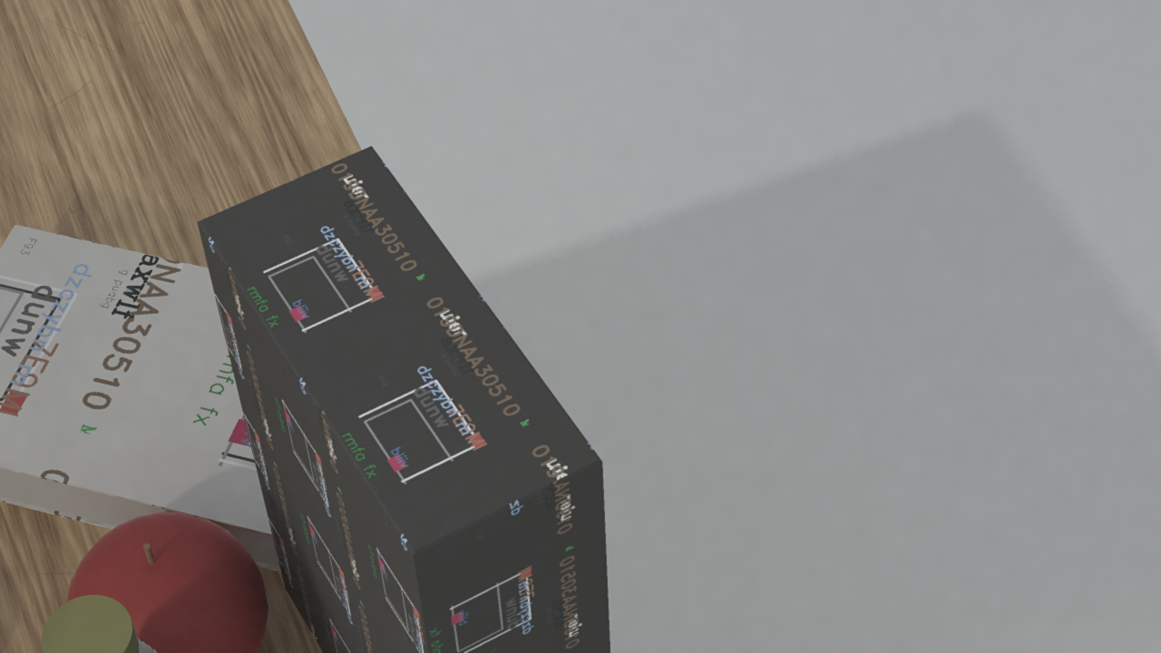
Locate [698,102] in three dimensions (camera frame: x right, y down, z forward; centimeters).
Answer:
(11.3, -21.4, 226.3)

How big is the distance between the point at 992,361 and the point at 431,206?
1.751ft

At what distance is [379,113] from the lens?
2.267 metres

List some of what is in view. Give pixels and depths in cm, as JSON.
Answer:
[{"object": "book", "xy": [121, 391], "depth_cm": 97.2}]

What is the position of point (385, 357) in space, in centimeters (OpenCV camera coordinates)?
(-6.0, 1.0, 72.9)

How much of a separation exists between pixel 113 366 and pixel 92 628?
21.6cm

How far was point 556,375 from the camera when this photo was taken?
2063 millimetres

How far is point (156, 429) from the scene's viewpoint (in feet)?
3.147

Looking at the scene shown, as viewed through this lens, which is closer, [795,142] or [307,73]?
[307,73]

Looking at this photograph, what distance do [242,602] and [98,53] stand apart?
1.194 ft

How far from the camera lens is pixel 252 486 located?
94.0 centimetres

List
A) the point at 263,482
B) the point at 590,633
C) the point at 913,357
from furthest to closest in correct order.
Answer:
the point at 913,357, the point at 263,482, the point at 590,633

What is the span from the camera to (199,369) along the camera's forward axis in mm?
978

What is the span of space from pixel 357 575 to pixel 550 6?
1.622 meters

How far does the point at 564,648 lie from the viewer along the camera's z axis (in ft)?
2.527

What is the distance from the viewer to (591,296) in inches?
83.36

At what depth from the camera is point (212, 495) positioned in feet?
3.077

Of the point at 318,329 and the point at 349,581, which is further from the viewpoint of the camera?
the point at 349,581
